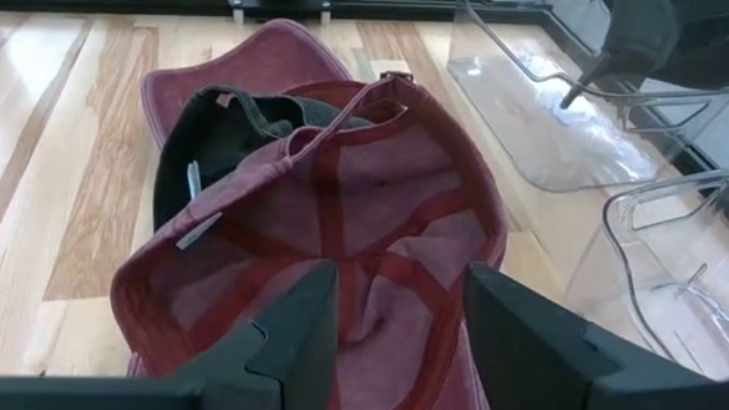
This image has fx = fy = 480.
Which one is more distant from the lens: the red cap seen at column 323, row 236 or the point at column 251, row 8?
The point at column 251, row 8
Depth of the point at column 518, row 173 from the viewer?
About 43.7cm
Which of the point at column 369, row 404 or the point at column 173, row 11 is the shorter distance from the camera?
The point at column 369, row 404
